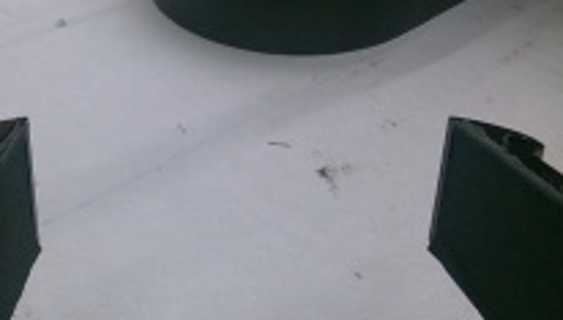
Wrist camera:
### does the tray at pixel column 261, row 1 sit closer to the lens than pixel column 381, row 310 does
no

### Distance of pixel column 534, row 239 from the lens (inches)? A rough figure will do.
Around 4 in.

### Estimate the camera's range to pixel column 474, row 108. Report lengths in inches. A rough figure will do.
Maybe 10 in.

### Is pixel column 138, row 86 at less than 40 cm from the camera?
yes

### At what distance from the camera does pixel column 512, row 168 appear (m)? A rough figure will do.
About 0.09 m from the camera.

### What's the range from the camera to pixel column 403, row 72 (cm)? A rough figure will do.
Pixel column 403, row 72 sits about 27 cm away.

